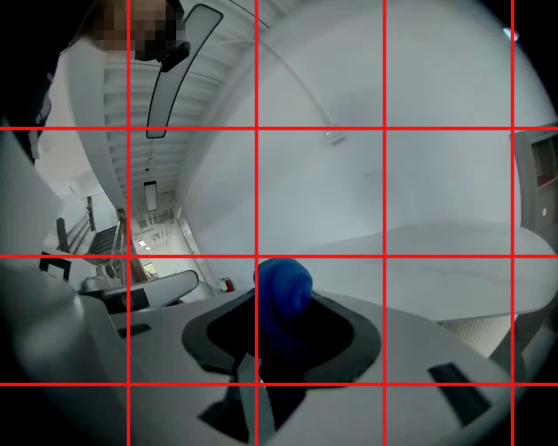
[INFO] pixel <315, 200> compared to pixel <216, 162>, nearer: pixel <315, 200>
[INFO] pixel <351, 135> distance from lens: 54.0 cm
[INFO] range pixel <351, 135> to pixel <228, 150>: 103.2 cm
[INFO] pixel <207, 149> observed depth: 128.9 cm
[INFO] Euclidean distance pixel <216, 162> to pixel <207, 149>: 25.9 cm
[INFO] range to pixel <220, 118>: 104.1 cm
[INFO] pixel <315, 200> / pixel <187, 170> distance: 208.4 cm
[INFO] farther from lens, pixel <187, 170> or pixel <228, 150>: pixel <187, 170>
